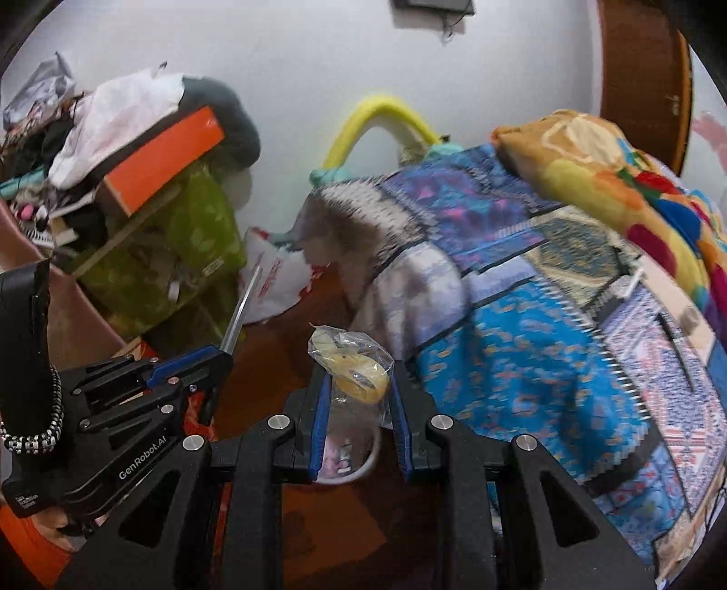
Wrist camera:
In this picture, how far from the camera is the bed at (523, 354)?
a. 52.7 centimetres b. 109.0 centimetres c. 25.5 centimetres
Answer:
c
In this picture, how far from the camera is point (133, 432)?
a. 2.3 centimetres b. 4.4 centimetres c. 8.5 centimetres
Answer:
c
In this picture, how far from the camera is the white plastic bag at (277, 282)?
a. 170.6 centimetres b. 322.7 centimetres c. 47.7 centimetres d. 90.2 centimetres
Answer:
d
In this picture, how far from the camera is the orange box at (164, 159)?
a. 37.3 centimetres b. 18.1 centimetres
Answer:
a
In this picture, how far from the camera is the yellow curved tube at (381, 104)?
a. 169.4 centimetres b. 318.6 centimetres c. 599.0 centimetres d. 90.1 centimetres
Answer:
d
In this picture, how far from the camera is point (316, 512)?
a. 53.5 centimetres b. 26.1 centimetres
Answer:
a
